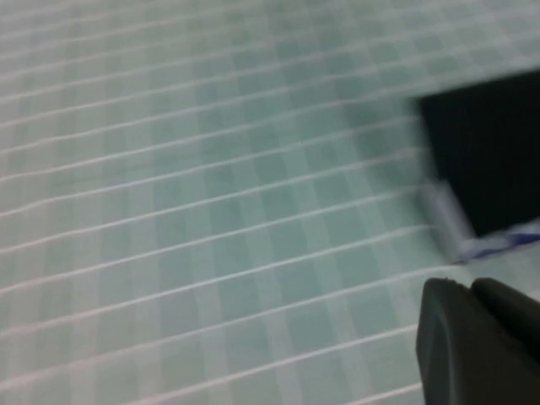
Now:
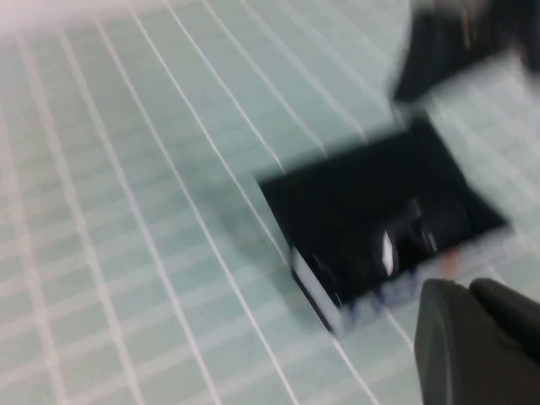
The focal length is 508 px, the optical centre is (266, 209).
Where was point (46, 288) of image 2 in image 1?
[213, 177]
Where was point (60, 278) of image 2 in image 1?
[224, 172]
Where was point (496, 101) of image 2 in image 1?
out of view
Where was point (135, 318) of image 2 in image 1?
[283, 216]
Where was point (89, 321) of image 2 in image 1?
[244, 211]
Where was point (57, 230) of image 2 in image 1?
[226, 132]
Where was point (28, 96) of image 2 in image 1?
[214, 11]
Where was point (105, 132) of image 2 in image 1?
[276, 50]
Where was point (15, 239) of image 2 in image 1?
[192, 133]
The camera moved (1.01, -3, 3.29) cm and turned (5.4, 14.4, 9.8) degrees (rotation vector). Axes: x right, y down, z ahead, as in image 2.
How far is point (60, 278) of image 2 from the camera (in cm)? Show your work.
In image 1: (224, 172)
Lens distortion: small
Corrected for the turn = (224, 172) rotated by (-5.4, -14.4, -9.8) degrees = (89, 239)
Disparity in y = 239 - 278 = -39 px
Pixels from centre = 239 - 209 = 30 px
Depth = (focal length × move down - pixels from centre × move ahead) / disparity = (508 × (-3) - 30 × 3.29) / (-39) = (-1524 - 98.7) / (-39) = -1622.7 / (-39) = 41.6 cm
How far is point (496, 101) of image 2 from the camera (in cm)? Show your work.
In image 1: out of view, so can't triangulate
Depth ≈ 53.5 cm
